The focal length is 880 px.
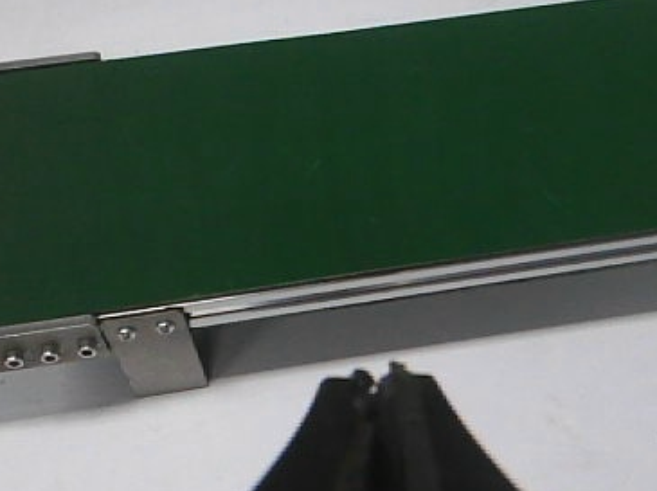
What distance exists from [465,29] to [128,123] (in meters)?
0.18

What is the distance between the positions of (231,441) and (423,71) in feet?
0.66

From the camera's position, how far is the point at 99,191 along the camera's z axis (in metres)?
0.41

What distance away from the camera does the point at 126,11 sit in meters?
0.58

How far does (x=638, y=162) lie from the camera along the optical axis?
0.40m

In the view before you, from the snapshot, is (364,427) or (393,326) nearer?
(364,427)

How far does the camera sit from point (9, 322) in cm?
36.7

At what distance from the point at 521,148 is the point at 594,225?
53 millimetres

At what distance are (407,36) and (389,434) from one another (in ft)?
1.26

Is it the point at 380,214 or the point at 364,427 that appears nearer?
the point at 364,427

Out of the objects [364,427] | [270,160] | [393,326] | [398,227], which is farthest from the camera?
[393,326]

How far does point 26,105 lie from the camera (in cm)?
43.8

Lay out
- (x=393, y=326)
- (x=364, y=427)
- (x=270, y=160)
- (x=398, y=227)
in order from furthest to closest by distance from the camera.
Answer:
(x=393, y=326)
(x=270, y=160)
(x=398, y=227)
(x=364, y=427)

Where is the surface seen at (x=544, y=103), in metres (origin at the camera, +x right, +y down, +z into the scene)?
(0.105, -0.069, 0.424)

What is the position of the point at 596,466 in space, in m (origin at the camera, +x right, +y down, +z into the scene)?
(0.121, 0.099, 0.395)

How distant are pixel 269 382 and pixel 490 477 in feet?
1.14

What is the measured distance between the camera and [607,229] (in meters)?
0.38

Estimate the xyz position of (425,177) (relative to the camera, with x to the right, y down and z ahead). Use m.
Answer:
(0.044, -0.031, 0.401)

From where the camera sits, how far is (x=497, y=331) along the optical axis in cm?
43.7

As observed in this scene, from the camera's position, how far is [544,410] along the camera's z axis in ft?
1.35

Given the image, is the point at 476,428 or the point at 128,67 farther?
the point at 128,67

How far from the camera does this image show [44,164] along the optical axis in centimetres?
41.6

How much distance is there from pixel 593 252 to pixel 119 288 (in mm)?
202
